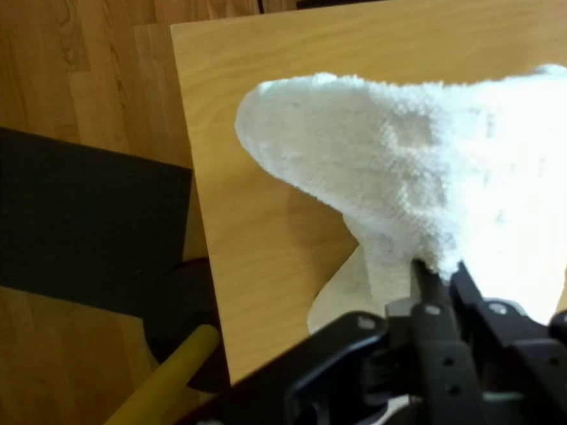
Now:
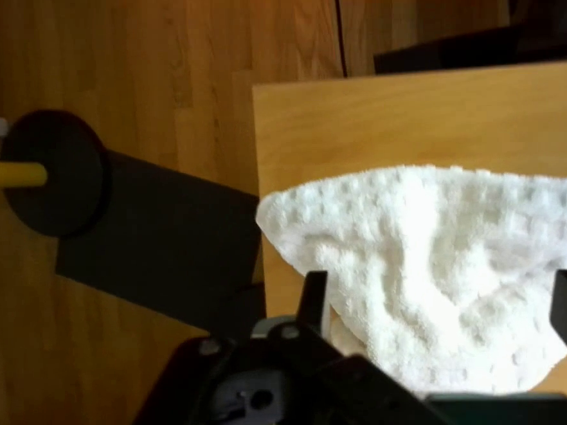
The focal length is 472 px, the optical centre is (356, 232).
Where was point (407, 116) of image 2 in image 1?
[365, 52]
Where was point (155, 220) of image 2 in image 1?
[61, 202]
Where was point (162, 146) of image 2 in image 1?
[58, 117]
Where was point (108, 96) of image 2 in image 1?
out of view
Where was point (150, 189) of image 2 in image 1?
[50, 167]
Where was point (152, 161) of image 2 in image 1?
[48, 134]
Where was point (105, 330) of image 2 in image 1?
[18, 330]
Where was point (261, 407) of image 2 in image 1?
on the gripper
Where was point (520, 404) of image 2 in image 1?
on the gripper
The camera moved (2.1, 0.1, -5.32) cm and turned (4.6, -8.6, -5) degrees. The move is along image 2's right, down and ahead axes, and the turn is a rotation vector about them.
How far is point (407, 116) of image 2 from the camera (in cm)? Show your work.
Same point in image 1: (365, 52)
Lens distortion: small
With the camera's turn undone = (365, 52) rotated by (-4.6, 8.6, 5) degrees = (449, 96)
Shift in x = 449 - 407 = 42 px
Pixels from centre = 449 - 356 = 93 px
Depth = (focal length × move right - pixels from centre × move ahead) / shift = (472 × 2.1 - 93 × (-5.32)) / 42 = (991.2 - (-494.76)) / 42 = 1485.96 / 42 = 35.4 cm
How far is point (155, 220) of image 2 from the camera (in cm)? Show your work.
Same point in image 1: (61, 202)
Lens distortion: small
With the camera's turn undone = (61, 202) rotated by (-4.6, 8.6, 5) degrees = (154, 220)
Shift in x = 154 - 155 = -1 px, too small to triangulate
Depth ≈ 127.5 cm
